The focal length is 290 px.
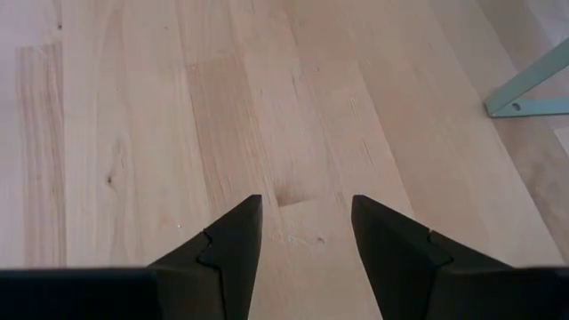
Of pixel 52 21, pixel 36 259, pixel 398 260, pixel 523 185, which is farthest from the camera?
pixel 52 21

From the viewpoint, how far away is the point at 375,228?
86 mm

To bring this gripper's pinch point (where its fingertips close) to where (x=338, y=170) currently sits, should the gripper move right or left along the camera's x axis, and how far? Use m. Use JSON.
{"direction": "right", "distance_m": 0.030}

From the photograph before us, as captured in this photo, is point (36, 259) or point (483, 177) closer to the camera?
point (36, 259)

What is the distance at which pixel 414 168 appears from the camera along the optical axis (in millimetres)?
218

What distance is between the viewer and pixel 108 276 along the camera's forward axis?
0.034 metres

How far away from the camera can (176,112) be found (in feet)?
0.724

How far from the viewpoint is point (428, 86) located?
9.56 inches

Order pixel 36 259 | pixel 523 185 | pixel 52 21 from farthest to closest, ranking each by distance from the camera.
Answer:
pixel 52 21, pixel 523 185, pixel 36 259

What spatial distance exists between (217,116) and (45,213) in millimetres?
132

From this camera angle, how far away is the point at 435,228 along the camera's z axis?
0.671ft

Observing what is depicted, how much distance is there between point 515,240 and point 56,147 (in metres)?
0.336

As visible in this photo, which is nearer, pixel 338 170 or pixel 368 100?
pixel 338 170

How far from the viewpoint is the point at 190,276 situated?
0.043 metres

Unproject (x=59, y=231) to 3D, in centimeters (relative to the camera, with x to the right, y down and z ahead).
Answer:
(-14.7, 4.7, 18.8)

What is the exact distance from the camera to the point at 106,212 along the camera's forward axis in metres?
0.194

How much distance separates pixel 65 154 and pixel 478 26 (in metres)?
0.365

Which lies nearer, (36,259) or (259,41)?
(36,259)

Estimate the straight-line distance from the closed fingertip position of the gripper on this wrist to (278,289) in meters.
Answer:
0.101

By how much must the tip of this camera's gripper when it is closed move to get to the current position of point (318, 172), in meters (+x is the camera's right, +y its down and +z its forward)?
(0.015, -0.009, 0.103)

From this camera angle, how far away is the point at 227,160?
0.211m

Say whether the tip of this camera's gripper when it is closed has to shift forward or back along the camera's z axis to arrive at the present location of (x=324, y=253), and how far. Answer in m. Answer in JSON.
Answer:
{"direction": "forward", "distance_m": 0.085}

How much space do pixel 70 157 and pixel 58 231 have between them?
0.168 feet

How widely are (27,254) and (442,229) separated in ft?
0.910

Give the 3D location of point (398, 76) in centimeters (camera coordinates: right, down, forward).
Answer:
(9.8, -7.1, 24.5)

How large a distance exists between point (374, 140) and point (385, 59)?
79 mm

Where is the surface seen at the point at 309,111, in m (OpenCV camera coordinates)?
(0.021, -0.038, 0.228)
